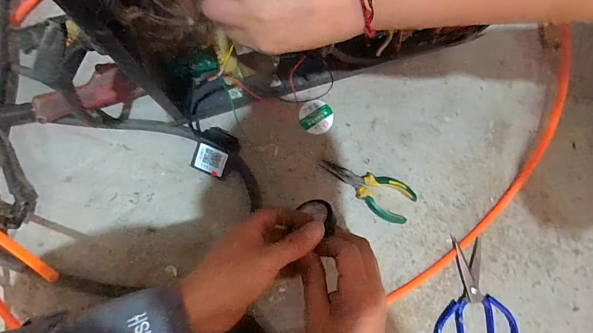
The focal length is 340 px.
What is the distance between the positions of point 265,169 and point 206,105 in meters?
0.124

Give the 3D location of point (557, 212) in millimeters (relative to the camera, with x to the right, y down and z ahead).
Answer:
(433, 76, 563)

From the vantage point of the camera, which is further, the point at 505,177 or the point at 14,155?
the point at 505,177

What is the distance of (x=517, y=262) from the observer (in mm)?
555

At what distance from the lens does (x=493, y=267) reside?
21.51 inches

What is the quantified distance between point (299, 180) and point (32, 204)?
0.372 metres

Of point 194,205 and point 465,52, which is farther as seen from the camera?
point 465,52

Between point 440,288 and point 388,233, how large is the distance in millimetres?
122

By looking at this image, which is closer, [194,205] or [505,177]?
[194,205]

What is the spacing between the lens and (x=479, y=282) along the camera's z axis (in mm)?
539

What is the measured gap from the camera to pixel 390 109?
54.2 centimetres

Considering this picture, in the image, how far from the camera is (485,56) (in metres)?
0.564

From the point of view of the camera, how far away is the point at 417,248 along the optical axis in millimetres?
536

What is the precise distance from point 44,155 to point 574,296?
85.4 centimetres

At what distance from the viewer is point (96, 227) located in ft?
1.563

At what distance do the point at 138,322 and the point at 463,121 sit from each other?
531 mm

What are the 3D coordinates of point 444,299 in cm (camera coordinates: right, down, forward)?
(23.3, 20.9, 53.4)

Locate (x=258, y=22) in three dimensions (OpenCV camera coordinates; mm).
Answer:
(-28, -103, 243)

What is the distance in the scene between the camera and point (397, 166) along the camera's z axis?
0.538m

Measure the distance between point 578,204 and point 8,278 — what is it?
871 millimetres

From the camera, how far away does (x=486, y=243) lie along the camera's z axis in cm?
54.9
